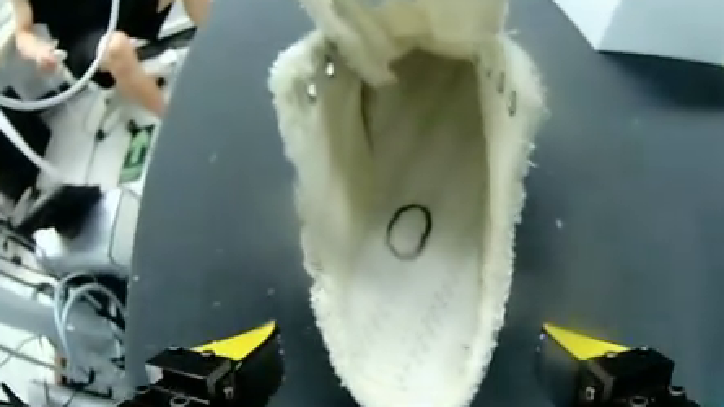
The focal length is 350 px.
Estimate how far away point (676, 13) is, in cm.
22.7
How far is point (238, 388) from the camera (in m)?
0.076
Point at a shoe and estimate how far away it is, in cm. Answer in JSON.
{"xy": [404, 199], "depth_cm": 18.5}
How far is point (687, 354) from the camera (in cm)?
15.9
